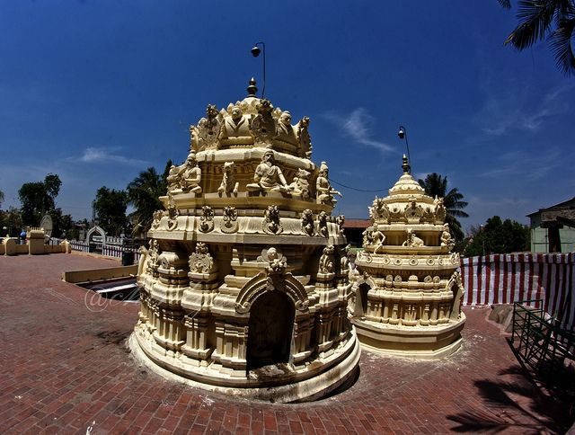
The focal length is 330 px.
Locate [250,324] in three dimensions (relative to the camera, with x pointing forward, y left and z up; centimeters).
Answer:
(826, 94, -272)

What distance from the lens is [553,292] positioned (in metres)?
17.0

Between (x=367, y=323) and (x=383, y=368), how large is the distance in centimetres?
275

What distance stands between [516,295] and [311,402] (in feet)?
64.5

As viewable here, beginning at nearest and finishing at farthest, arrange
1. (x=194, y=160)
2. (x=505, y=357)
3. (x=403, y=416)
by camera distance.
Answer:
(x=403, y=416) < (x=194, y=160) < (x=505, y=357)

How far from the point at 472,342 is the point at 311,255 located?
38.5 feet

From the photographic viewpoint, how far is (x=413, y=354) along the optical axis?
14.7 meters

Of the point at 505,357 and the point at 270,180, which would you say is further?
the point at 505,357

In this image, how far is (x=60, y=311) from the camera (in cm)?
1290

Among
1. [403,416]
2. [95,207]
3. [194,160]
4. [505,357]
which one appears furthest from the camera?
[95,207]

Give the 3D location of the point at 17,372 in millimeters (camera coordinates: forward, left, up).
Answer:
(7676, 6346, -3643)

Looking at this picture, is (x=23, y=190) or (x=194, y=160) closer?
(x=194, y=160)

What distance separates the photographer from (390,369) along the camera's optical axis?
12.9 m

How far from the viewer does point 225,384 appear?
7.33 meters

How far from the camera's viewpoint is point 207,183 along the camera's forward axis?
9492mm

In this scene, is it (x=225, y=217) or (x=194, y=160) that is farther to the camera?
(x=194, y=160)

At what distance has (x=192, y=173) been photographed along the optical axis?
9422 millimetres

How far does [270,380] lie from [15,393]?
5339 mm

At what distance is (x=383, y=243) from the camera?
16234mm

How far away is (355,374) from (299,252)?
199 inches

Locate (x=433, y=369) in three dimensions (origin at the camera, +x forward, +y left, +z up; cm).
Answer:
(1290, -577, -602)

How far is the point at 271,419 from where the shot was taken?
6543 millimetres

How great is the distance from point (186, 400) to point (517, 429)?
313 inches
